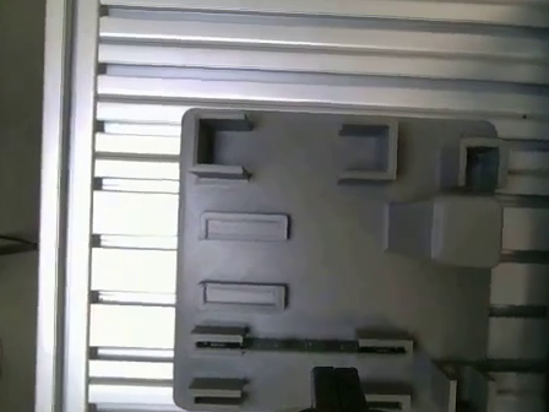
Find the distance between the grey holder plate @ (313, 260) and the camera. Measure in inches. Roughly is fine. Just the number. 13
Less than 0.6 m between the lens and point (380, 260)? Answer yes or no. Yes.
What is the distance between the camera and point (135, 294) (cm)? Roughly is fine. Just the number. 34
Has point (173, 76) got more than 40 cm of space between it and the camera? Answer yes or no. No.
